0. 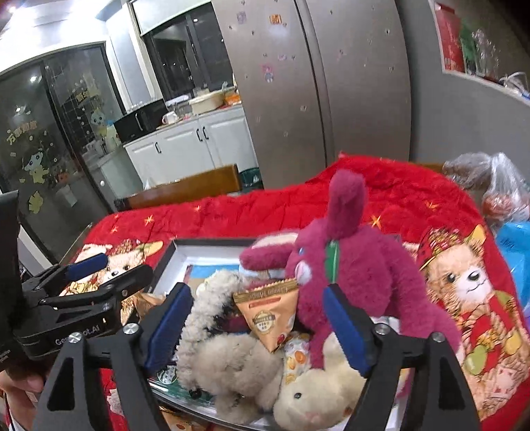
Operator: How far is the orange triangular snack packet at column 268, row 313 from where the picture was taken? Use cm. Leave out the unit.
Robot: 15.2
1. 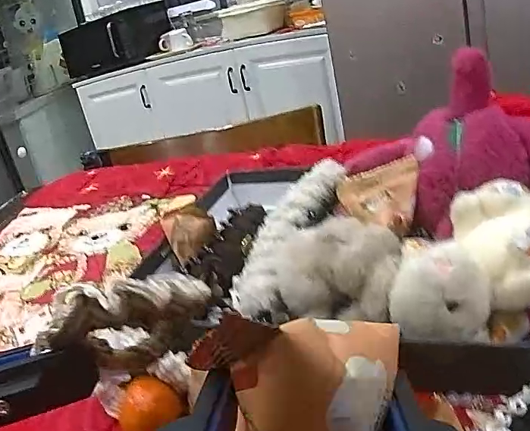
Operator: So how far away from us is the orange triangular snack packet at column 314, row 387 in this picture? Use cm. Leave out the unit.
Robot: 8.8
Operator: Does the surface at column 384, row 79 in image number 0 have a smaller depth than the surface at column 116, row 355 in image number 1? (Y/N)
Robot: N
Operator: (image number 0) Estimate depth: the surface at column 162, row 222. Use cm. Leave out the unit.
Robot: 41.3
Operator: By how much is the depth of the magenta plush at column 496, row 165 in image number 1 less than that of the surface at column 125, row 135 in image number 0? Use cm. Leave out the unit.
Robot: 135.2
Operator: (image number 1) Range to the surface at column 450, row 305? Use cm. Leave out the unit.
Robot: 21.2
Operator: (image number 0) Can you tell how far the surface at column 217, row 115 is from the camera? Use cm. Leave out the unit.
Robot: 145.2
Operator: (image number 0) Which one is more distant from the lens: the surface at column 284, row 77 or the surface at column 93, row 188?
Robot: surface at column 93, row 188
